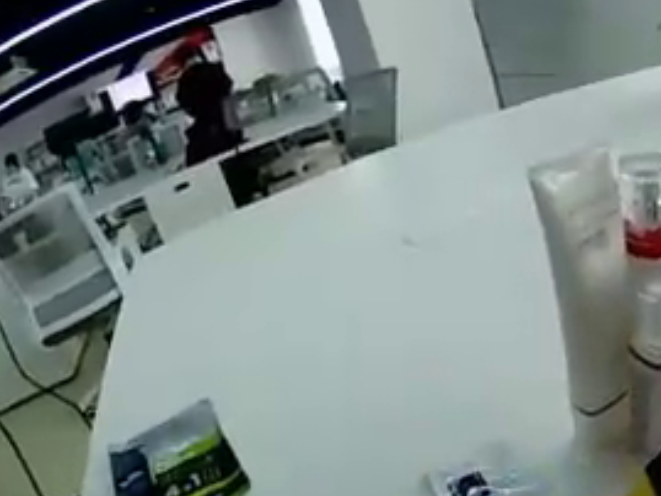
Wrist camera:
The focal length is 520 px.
camera depth of the point at (x=563, y=401) (feet) = 1.1
extra camera distance the point at (x=45, y=89) compared to the point at (x=416, y=62) (feet) = 7.0
the point at (x=445, y=72) depth from viewpoint (feet) = 9.7
the point at (x=237, y=433) z distance from camera (feet) = 1.4
the point at (x=401, y=8) vs the point at (x=20, y=111) nearer camera = point at (x=401, y=8)
the point at (x=563, y=401) distance from the point at (x=445, y=72) (feet) = 9.6
